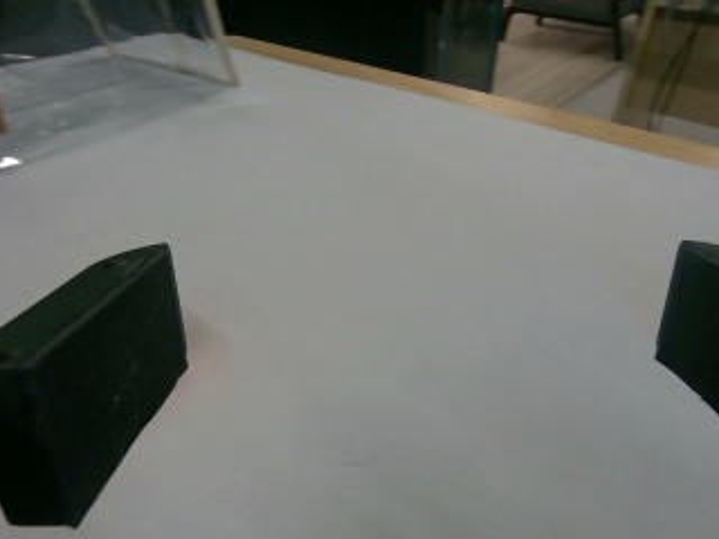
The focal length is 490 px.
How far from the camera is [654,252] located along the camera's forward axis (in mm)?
263

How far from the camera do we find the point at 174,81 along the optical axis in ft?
1.728

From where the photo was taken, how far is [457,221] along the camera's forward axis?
29.6 centimetres

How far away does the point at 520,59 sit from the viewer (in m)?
2.564

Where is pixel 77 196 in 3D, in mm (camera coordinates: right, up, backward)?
(-191, 50, -340)

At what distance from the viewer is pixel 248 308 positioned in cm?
24.6

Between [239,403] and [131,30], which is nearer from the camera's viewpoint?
[239,403]

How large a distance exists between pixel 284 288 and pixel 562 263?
0.495 ft

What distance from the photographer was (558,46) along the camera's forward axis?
9.108ft

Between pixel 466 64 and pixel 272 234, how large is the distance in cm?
162.0

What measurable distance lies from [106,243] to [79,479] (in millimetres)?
260

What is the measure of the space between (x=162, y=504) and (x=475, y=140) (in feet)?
1.076

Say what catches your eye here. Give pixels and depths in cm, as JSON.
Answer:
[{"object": "bag", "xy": [46, 77], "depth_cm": 54.2}]

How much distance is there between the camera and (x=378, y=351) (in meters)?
0.222

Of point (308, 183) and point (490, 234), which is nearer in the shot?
point (490, 234)

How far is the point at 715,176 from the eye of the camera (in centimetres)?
33.0

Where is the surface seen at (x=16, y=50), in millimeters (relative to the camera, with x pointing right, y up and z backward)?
(-383, 246, -565)
